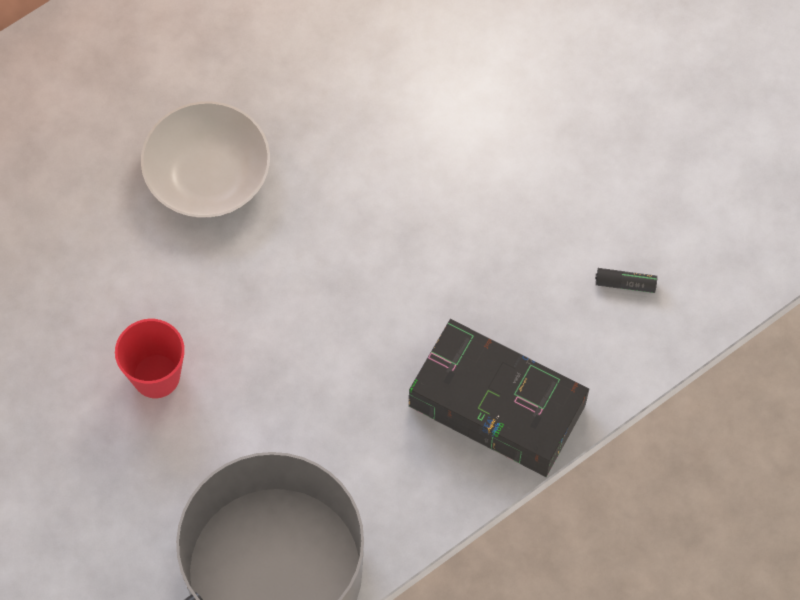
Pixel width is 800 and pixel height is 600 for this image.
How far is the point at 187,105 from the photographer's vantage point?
8.878 ft

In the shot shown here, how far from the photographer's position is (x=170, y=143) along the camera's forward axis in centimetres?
271.6

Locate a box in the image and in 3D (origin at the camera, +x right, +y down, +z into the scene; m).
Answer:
[498,397], at (0.110, 0.109, 2.547)

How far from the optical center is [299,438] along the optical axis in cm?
258.9

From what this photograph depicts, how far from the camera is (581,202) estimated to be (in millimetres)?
2705

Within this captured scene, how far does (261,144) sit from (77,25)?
0.965 feet

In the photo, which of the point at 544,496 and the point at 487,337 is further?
the point at 544,496

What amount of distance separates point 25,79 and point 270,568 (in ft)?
2.26

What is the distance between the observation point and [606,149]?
107.58 inches

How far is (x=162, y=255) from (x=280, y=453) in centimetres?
34.1

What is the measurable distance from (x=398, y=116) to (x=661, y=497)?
3.371 feet

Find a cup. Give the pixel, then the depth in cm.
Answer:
[151, 356], 262.2 cm

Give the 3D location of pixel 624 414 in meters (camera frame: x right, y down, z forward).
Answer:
(0.257, 0.131, 2.602)

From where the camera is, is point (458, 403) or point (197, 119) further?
point (197, 119)

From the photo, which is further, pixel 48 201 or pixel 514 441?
pixel 48 201

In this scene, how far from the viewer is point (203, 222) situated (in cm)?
269.3

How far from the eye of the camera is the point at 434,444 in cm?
258.7

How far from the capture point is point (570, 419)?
8.326ft

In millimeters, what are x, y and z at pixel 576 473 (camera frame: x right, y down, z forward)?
(275, 270, 3545)
